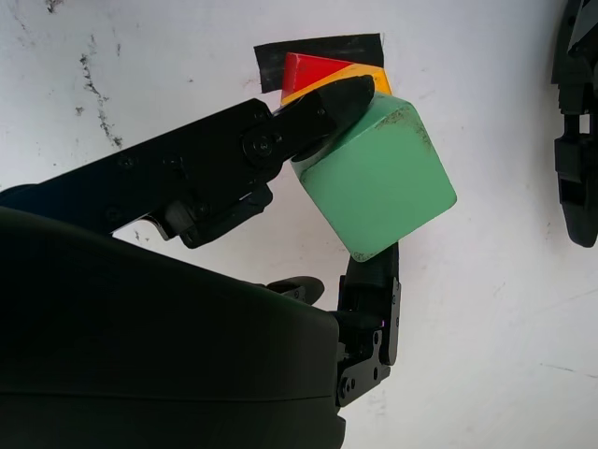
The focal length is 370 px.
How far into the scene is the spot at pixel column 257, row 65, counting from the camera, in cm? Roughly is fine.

It's about 24 cm away.

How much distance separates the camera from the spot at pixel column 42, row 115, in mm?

Close to 232 mm.

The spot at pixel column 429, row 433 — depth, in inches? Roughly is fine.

18 in.

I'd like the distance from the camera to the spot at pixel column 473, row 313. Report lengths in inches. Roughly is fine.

Somewhere near 15 in.

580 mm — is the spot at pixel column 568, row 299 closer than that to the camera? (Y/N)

Y

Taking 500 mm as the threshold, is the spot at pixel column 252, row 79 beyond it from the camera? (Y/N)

N

